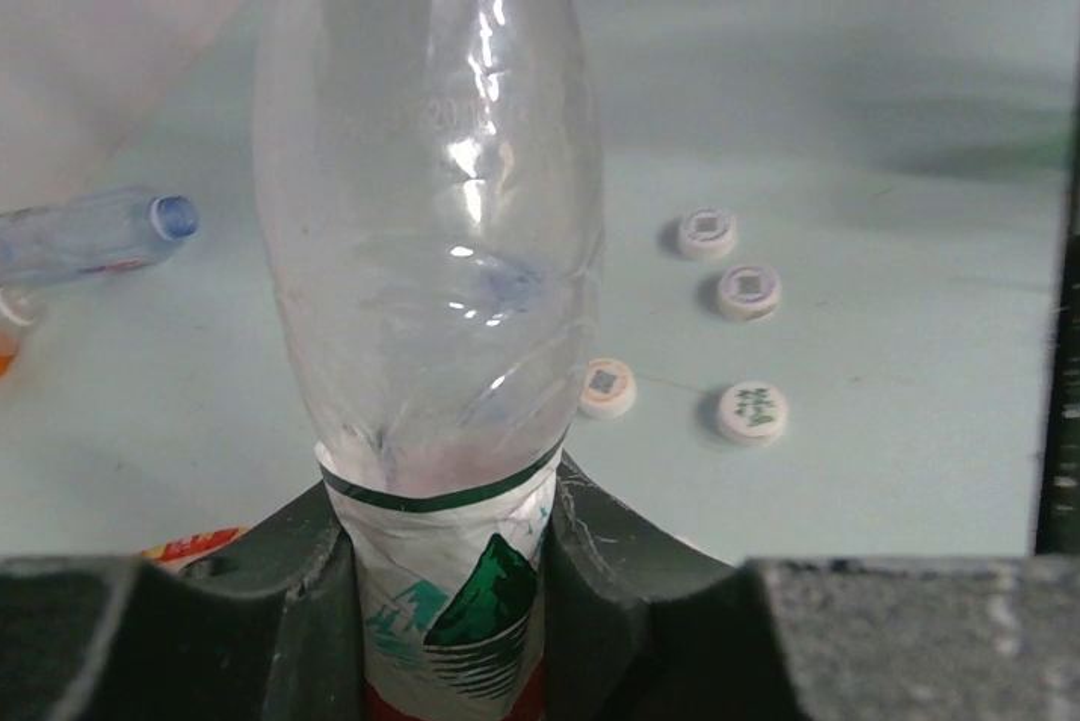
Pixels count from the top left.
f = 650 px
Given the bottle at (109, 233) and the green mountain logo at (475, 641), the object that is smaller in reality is the green mountain logo.
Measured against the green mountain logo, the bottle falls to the left in the image.
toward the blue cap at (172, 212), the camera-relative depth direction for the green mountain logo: farther
